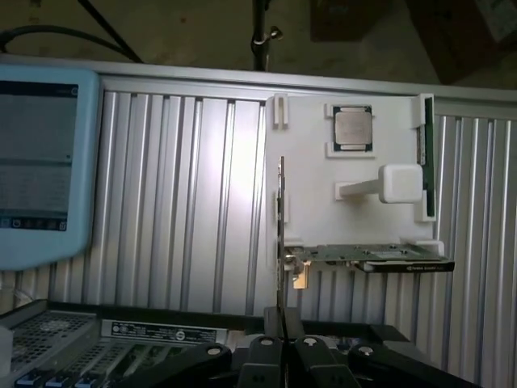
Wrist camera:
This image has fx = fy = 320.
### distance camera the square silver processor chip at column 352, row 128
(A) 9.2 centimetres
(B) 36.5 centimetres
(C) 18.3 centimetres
B

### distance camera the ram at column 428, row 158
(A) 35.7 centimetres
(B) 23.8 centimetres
A

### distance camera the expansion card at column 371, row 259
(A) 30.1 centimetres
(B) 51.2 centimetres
A

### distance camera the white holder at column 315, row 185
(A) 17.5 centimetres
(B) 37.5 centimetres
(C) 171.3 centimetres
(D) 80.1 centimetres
B

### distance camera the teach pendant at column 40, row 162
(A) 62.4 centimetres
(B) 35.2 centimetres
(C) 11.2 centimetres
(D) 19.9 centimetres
B

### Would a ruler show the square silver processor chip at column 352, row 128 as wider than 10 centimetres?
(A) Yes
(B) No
B

